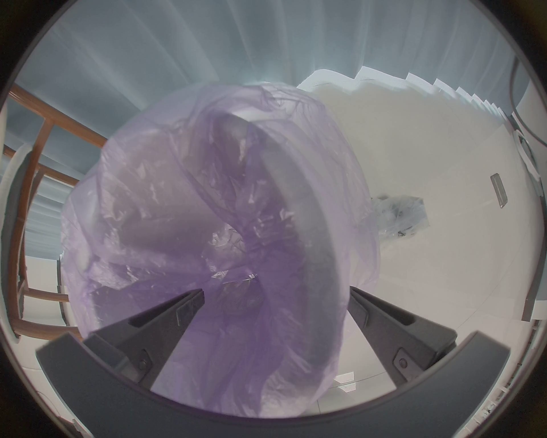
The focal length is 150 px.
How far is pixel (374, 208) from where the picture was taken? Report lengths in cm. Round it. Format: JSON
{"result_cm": 24}

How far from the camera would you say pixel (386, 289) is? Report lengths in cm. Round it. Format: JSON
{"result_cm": 22}

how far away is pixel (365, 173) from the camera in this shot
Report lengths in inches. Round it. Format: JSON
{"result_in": 11}

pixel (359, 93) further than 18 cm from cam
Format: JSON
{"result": true}

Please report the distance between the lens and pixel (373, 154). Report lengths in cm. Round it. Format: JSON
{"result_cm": 29}

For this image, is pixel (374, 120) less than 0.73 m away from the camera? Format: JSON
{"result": true}

